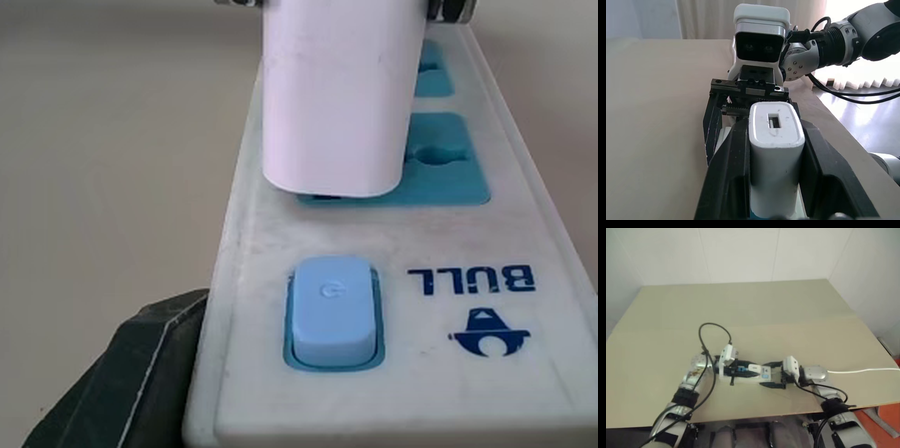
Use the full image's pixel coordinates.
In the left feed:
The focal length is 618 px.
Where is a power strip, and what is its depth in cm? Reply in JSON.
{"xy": [482, 393], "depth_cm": 7.2}
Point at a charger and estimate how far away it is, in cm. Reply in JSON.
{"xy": [334, 53], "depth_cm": 8.2}
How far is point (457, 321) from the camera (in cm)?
8.0
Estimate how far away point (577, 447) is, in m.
0.070
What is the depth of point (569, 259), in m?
0.090
